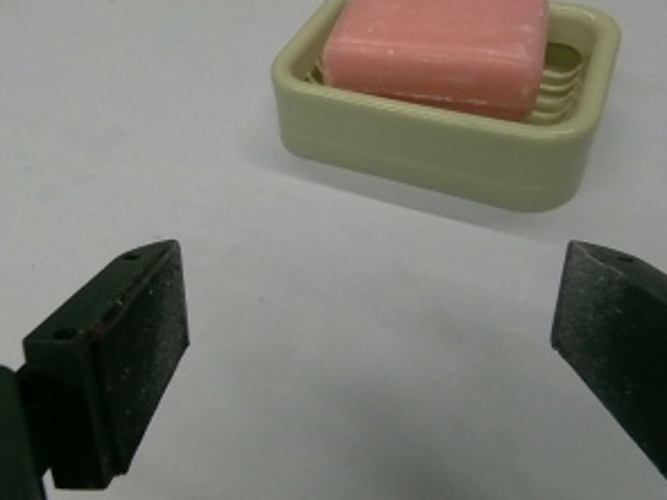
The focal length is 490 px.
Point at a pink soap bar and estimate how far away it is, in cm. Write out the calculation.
Location: (437, 46)
Opposite edges: (336, 24), (544, 58)
Apparent span = √((544 − 336)² + (58 − 24)²) = 211 px
Physical span ≈ 7.4 cm
Distance = focal length × physical span / apparent span = 490 × 7.4 / 211 = 17.2 cm
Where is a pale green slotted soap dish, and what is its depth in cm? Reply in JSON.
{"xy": [507, 166], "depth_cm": 16.4}
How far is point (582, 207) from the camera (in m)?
0.174
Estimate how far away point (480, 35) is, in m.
0.166
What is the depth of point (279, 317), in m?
0.162
